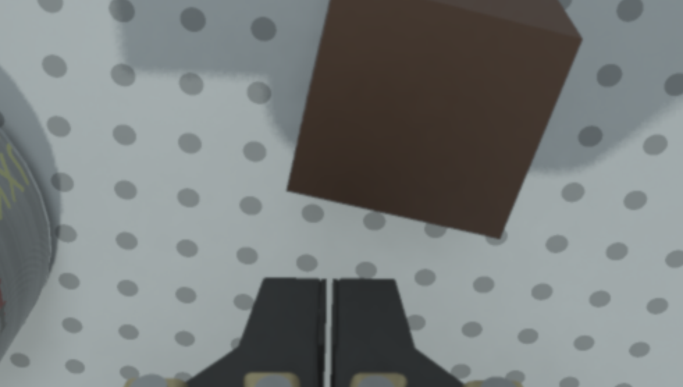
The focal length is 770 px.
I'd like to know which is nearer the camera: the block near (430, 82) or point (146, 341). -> the block near (430, 82)
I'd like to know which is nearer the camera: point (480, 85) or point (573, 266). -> point (480, 85)
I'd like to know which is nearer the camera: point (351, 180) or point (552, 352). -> point (351, 180)
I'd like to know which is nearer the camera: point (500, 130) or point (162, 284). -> point (500, 130)
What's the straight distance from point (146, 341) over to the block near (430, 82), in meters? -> 0.111 m
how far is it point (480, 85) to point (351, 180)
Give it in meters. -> 0.025 m
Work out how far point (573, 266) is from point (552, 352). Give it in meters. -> 0.026 m
